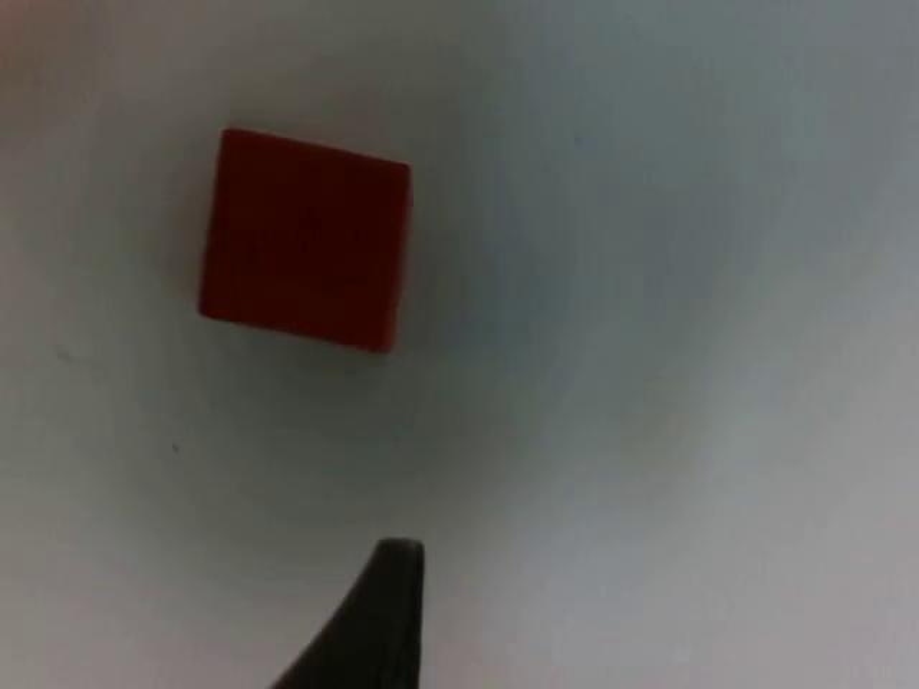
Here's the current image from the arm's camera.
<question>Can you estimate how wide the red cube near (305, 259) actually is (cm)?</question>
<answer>roughly 5.0 cm</answer>
